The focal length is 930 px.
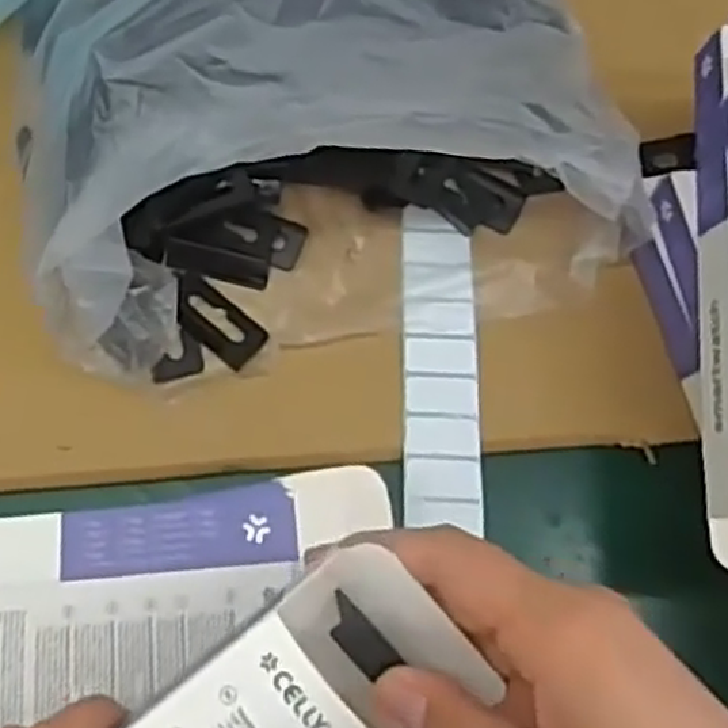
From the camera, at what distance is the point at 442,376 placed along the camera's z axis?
0.413 metres

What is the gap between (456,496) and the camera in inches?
15.96

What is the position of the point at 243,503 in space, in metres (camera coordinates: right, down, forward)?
(-0.047, 0.050, 0.368)

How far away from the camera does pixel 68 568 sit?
0.357 meters

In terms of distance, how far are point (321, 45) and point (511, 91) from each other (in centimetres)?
7.5

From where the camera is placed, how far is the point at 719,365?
1.165 feet

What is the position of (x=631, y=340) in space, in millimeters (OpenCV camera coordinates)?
(114, -13, 418)

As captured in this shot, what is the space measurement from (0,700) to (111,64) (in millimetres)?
227

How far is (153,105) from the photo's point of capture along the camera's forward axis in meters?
0.303

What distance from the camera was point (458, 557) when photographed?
286 mm

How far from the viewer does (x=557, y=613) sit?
0.269 metres

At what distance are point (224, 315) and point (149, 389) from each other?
45mm

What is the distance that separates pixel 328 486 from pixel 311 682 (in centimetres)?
10.0

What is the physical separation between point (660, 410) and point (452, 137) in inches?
6.41

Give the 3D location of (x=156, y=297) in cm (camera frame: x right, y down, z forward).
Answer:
(-8.5, -2.8, 37.3)

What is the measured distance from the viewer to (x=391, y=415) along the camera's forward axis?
410 mm

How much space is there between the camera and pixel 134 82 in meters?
0.307
